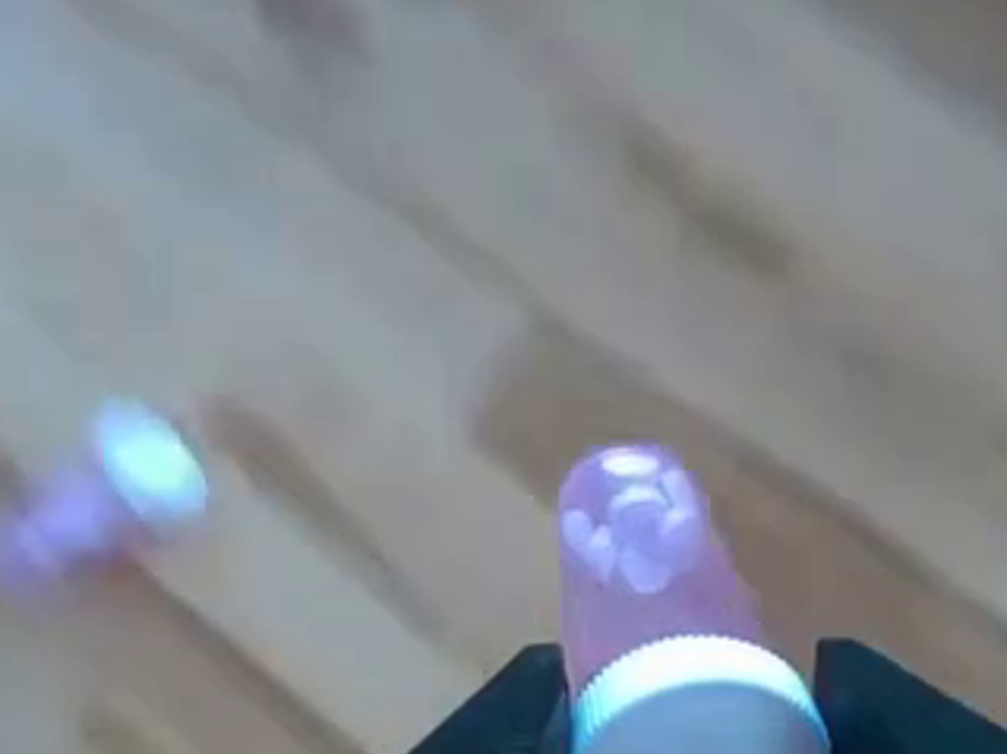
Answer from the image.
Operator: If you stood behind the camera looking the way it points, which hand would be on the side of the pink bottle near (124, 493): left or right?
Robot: Left
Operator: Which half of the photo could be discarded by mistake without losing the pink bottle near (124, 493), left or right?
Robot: Right
